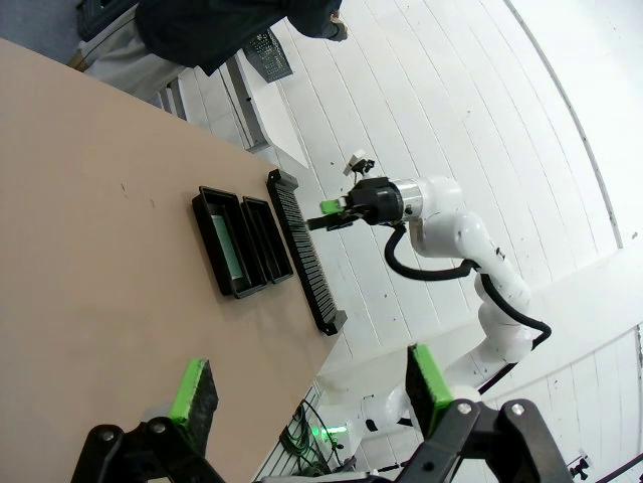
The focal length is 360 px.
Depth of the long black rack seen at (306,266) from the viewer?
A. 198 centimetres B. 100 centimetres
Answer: B. 100 centimetres
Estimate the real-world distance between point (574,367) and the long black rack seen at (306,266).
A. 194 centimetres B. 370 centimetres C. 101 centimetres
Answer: A. 194 centimetres
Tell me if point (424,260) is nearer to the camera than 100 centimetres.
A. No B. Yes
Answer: A. No
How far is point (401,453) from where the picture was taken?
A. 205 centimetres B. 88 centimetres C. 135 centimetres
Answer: A. 205 centimetres
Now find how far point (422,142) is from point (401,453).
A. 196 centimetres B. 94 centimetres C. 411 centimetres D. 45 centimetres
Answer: A. 196 centimetres
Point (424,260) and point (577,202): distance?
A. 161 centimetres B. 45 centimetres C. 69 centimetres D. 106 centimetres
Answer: D. 106 centimetres
